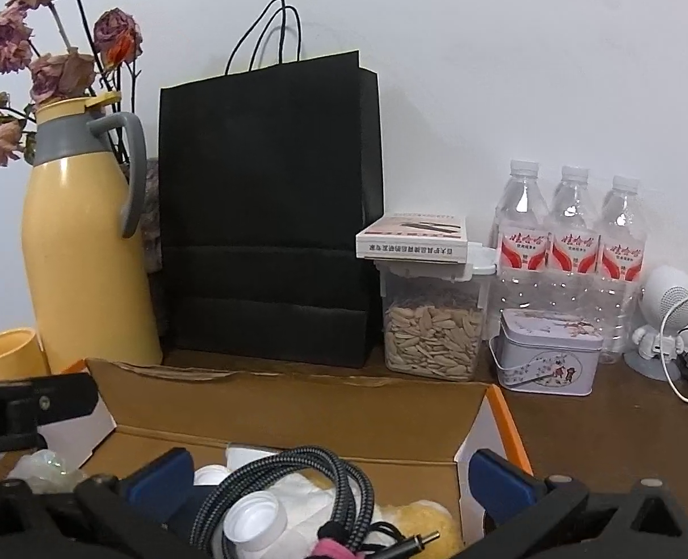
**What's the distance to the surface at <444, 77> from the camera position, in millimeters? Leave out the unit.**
462

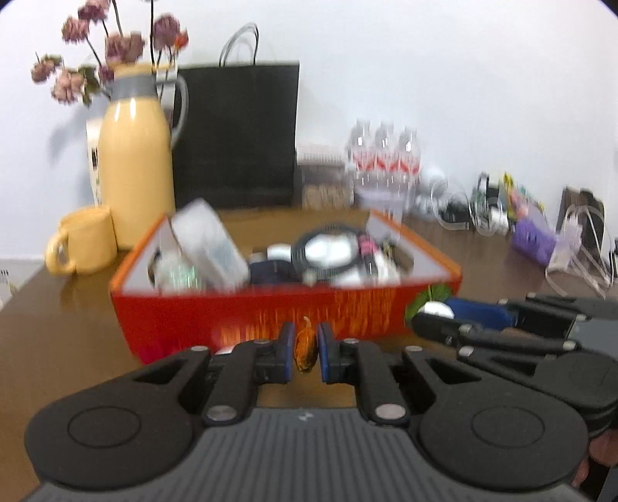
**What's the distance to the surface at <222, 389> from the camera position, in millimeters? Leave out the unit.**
68

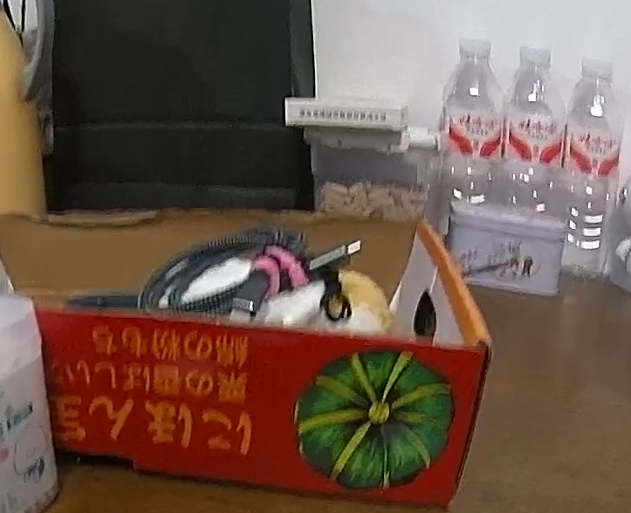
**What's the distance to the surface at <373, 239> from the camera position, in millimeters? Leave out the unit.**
451

